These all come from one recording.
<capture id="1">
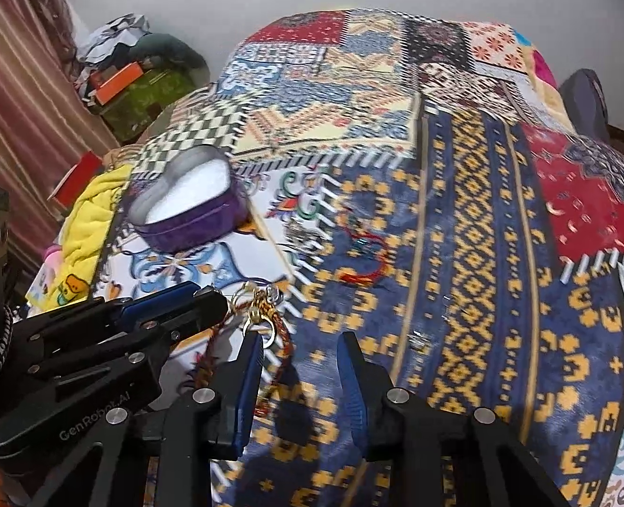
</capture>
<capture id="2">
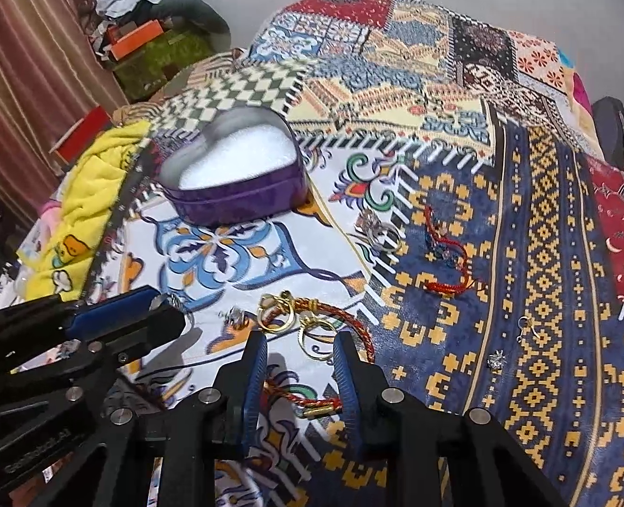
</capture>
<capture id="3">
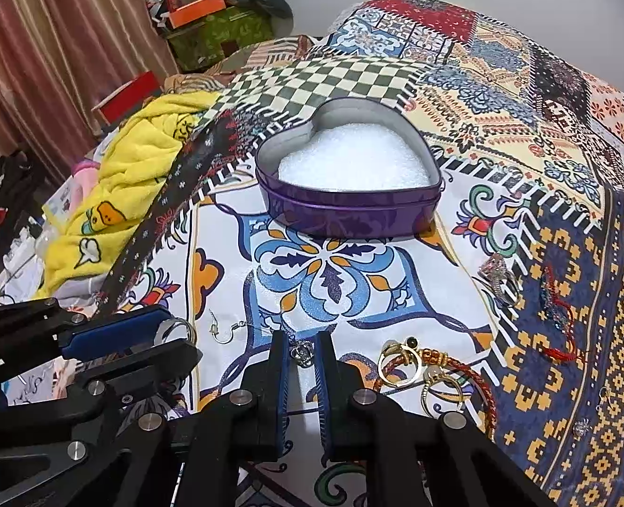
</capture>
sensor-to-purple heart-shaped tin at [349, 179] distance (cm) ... 15.2
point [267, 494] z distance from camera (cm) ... 8.2
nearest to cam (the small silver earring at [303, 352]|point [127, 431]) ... point [127, 431]
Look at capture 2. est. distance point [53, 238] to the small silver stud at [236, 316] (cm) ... 48.0
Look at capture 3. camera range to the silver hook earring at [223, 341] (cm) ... 12.3
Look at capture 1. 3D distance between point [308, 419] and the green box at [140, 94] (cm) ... 168.5
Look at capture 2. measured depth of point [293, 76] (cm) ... 24.5
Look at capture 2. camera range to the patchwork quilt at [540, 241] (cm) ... 14.4
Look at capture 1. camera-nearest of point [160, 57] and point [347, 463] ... point [347, 463]
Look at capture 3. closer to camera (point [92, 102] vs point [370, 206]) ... point [370, 206]
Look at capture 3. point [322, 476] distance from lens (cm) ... 9.0
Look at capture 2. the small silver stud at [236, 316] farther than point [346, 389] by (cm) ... 6.0
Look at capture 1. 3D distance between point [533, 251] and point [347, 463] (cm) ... 14.7
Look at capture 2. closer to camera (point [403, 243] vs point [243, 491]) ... point [243, 491]
